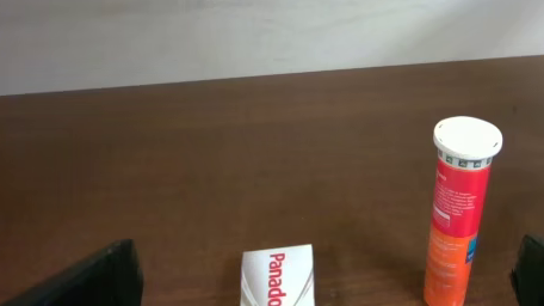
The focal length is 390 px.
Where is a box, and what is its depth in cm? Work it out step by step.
Pixel: (276, 269)
Edges: (241, 289), (313, 289)
Span in pixels = 313 - 241 = 72 px
Actual span: about 4.7 cm
Distance from the camera = focal length * actual span / span in pixels = 390 * 4.7 / 72 = 25.5 cm
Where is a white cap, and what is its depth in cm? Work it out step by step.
Pixel: (467, 136)
Edges: (433, 138), (501, 138)
Span in pixels = 501 - 433 = 68 px
Actual span: about 3.5 cm
Distance from the camera = focal length * actual span / span in pixels = 390 * 3.5 / 68 = 20.1 cm
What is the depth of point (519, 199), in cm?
35.0
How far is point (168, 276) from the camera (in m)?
0.298
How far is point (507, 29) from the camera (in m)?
0.611
